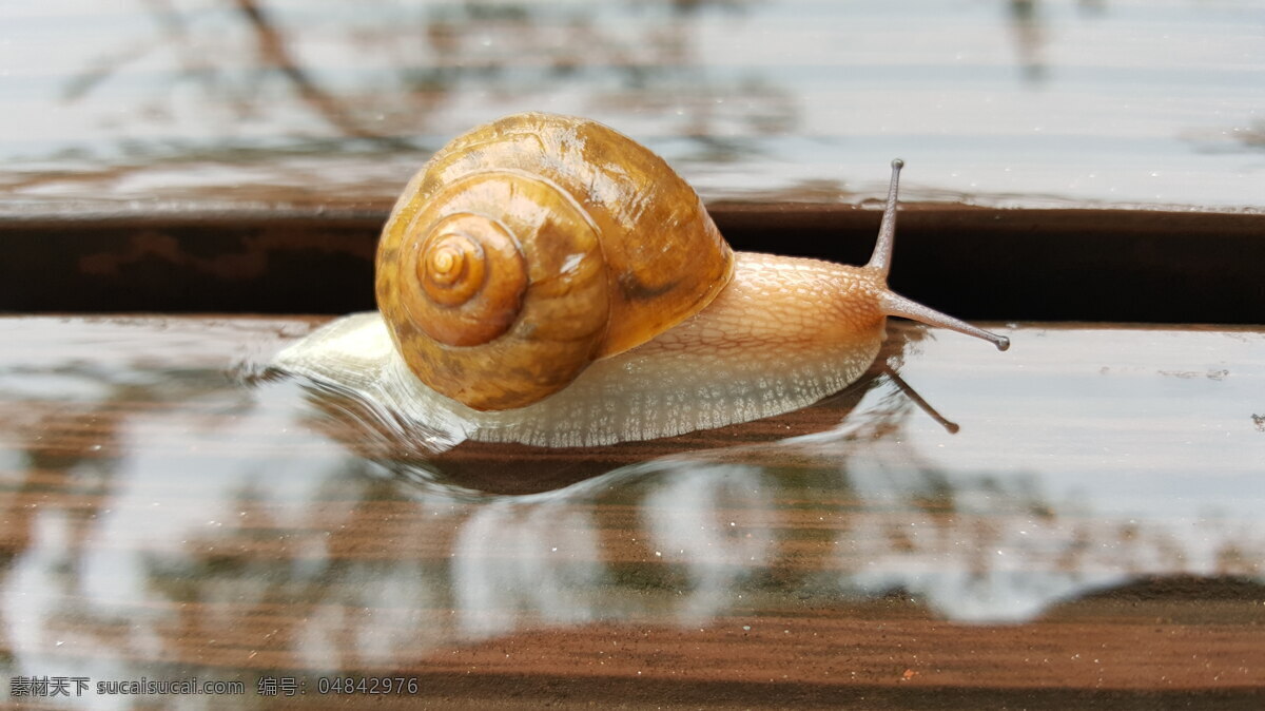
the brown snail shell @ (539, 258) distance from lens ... 5.0 cm
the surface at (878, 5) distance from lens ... 7.2 cm
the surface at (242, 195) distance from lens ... 6.4 cm
